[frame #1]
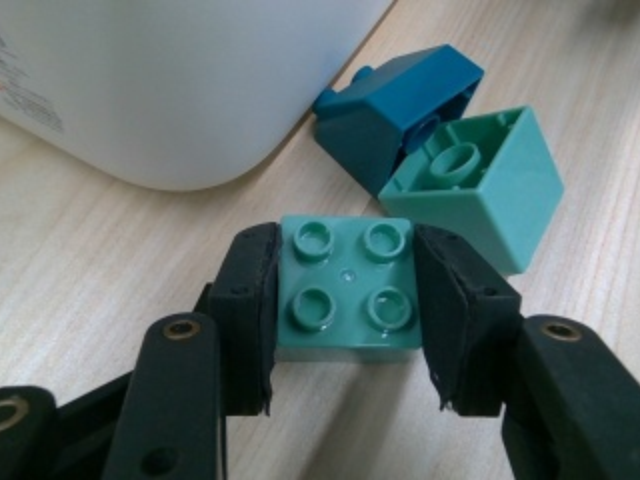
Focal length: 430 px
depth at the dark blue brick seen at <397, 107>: 10.5 centimetres
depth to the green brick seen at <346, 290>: 8.6 centimetres
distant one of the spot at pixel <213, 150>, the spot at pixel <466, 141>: The spot at pixel <466, 141>
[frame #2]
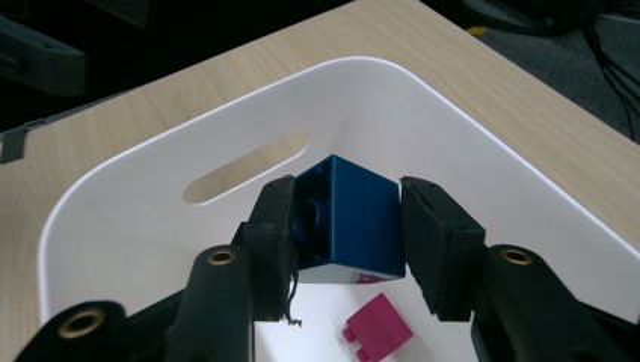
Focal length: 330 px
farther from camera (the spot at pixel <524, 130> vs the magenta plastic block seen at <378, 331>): The spot at pixel <524, 130>
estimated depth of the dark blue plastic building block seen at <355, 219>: 8.9 centimetres
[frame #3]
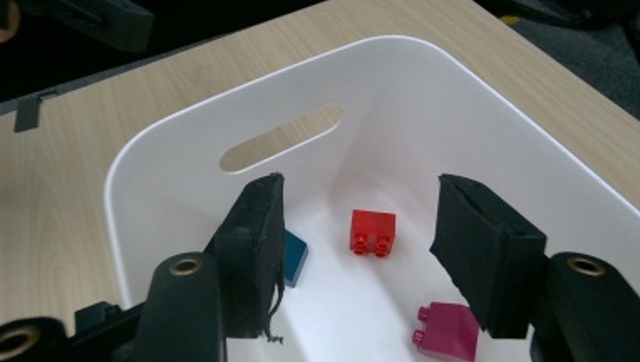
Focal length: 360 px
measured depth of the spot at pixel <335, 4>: 47.3 centimetres
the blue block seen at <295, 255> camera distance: 26.6 centimetres
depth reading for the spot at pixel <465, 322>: 22.3 centimetres
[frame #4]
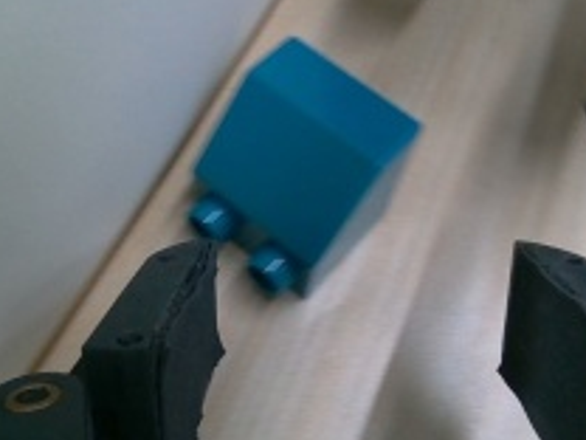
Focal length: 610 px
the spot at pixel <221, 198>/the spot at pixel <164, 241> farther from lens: The spot at pixel <164, 241>
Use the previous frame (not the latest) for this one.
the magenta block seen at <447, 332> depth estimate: 22.4 centimetres
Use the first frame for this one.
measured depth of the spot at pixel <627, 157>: 14.5 centimetres
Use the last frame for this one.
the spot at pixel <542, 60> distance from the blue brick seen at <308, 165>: 9.3 centimetres
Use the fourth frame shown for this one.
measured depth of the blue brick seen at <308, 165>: 11.2 centimetres
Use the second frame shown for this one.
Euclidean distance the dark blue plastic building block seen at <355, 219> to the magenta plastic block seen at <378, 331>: 15.7 centimetres
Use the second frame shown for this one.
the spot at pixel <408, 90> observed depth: 17.0 centimetres
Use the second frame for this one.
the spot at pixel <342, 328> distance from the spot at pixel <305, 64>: 30.3 centimetres
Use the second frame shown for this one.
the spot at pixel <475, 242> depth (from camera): 7.1 centimetres
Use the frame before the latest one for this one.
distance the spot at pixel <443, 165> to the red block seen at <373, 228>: 6.6 centimetres
